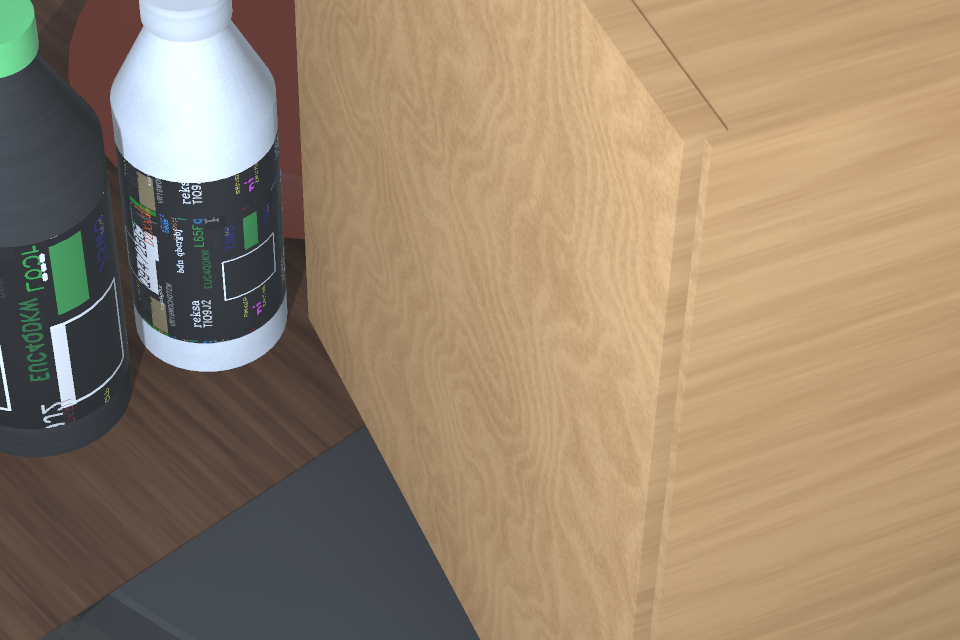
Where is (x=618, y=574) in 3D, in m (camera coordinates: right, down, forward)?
(0.037, 0.068, 0.688)

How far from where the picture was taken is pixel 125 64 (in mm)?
852

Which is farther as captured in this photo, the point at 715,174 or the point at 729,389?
the point at 729,389

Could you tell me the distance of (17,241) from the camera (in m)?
0.817

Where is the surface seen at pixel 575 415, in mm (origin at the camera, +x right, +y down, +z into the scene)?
(26, 26, 684)

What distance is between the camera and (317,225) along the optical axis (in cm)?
88.9

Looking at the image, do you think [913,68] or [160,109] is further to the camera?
[160,109]

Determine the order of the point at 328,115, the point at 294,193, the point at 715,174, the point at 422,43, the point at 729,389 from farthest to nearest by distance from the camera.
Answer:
the point at 294,193 → the point at 328,115 → the point at 422,43 → the point at 729,389 → the point at 715,174

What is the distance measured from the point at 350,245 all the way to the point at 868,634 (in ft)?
0.745

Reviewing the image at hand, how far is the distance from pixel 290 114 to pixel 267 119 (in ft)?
0.514

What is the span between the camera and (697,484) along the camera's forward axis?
2.125 ft

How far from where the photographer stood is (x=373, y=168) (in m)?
0.801

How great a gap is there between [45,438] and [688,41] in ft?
1.232

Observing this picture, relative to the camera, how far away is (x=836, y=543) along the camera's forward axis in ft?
2.278

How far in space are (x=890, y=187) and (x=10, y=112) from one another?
1.038ft

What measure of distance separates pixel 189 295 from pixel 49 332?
0.062 meters

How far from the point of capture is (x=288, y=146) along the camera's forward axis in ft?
3.278

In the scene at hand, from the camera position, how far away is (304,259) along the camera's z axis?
96.2 cm

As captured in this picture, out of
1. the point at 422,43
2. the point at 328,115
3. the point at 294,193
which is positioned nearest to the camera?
the point at 422,43

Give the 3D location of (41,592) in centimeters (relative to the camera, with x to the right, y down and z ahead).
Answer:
(-14.6, 9.1, 85.2)

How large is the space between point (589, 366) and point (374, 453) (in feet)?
0.811

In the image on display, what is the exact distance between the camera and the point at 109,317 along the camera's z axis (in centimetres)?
86.9

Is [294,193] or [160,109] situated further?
[294,193]
